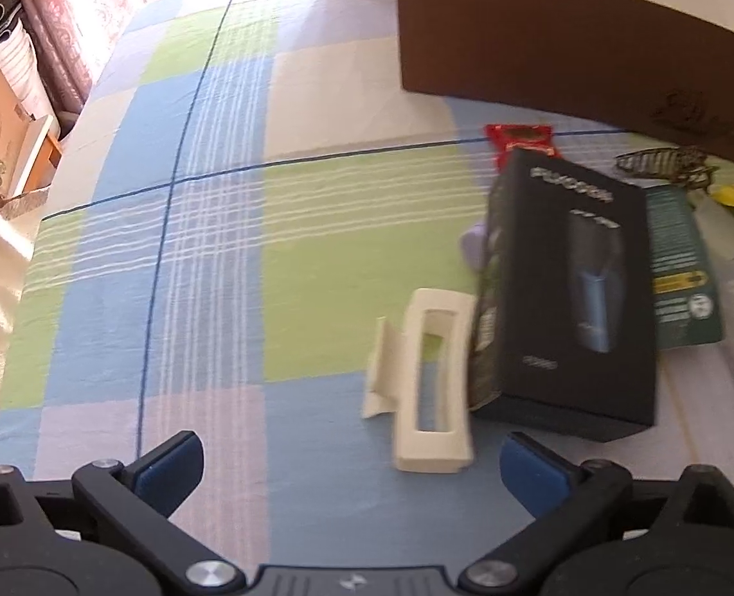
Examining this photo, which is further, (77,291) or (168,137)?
(168,137)

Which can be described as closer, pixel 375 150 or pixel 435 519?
pixel 435 519

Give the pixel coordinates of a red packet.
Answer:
(520, 139)

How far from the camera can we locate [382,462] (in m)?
0.217

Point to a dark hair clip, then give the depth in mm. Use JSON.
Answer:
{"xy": [664, 165], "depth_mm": 309}

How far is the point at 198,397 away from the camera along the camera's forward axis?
243 mm

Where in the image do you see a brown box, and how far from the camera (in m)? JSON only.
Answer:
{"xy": [586, 71], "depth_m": 0.310}

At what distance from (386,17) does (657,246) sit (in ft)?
1.248

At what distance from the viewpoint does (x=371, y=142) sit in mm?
346

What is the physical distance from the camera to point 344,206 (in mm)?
314

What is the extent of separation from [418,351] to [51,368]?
233mm

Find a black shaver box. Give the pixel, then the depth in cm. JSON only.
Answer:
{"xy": [567, 290], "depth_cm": 19.4}

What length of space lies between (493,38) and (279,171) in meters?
0.189

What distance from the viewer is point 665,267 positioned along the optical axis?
233 millimetres

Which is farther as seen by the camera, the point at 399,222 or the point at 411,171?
the point at 411,171

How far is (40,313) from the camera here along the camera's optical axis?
0.934ft

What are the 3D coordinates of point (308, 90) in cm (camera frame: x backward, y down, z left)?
(-39.0, -18.3, 5.0)

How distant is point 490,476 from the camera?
8.21 inches

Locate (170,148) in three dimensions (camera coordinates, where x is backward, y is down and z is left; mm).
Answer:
(-364, -127, 164)

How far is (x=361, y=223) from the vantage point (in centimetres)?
30.4

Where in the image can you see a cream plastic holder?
[432, 379]

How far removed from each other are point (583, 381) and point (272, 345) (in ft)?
0.530

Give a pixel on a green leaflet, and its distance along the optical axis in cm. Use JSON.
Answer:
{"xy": [683, 270], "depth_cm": 22.7}
